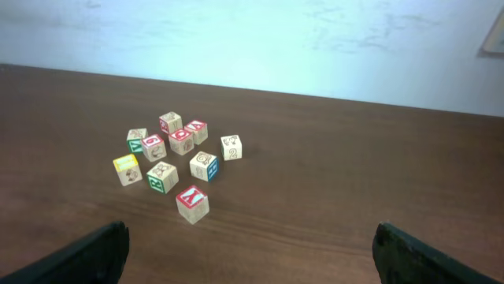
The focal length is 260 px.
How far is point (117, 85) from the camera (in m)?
0.67
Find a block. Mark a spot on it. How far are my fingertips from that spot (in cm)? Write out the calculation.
Where the fingertips would meet: at (249, 235), depth ≈ 9.5 cm
Block: at (193, 206), depth ≈ 31.5 cm
Ahead = object depth − fingertip depth = 31.5 − 9.5 = 22.0 cm
Right of the fingertips ≈ -6.9 cm
Down from the fingertips ≈ 4.6 cm
Total distance = √(ahead² + right² + down²) = √(22.0² + (-6.9)² + 4.6²) = 23.5 cm
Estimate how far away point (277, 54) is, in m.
0.61
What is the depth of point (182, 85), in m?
0.68
